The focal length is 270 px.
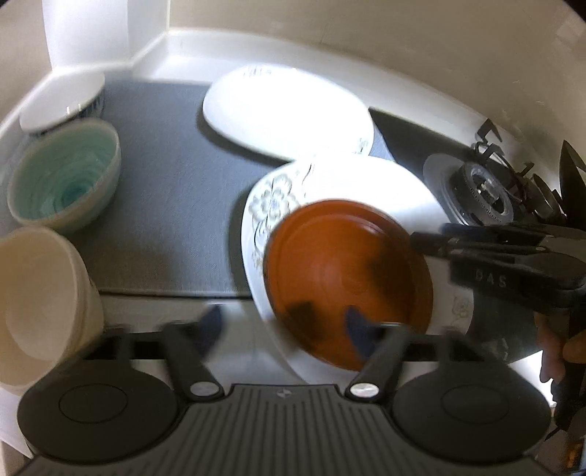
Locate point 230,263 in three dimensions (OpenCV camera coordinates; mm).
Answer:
(-46, 16, 212)

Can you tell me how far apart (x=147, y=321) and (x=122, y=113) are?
25.2cm

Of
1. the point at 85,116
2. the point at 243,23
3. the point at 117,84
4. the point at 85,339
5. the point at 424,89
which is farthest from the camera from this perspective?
the point at 424,89

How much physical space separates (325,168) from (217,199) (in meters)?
0.103

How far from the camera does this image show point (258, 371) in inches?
6.99

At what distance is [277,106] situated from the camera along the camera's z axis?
32.1 cm

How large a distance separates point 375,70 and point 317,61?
0.109 meters

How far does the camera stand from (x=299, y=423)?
0.159 feet

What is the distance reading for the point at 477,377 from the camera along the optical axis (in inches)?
2.12

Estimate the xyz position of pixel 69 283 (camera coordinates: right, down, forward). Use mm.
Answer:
(-139, 25, 128)

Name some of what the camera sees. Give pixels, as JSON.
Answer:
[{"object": "cream bowl", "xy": [40, 304]}]

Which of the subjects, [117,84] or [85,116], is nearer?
[85,116]

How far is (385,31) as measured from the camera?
34.6 centimetres

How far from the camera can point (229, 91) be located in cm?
29.9

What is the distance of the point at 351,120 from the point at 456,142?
26.6 centimetres

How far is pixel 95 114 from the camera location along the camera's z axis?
0.214m

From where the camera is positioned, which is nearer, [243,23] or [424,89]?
[243,23]

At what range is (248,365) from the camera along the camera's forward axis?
0.584 ft
